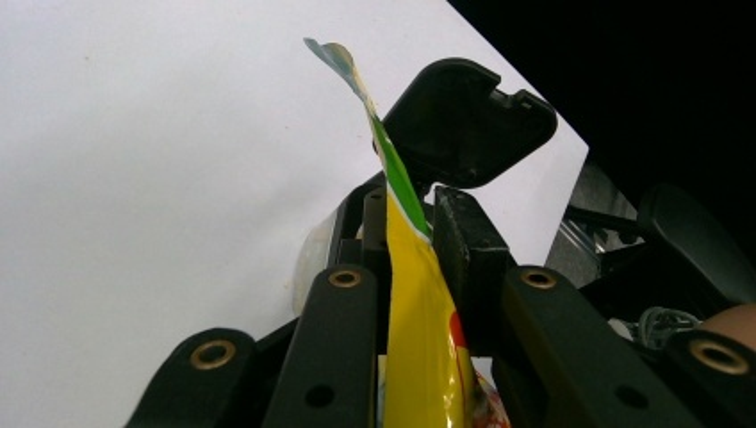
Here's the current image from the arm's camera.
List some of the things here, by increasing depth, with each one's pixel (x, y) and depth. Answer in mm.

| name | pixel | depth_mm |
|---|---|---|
| black plastic lid | [451, 125] | 188 |
| black chair | [682, 257] | 361 |

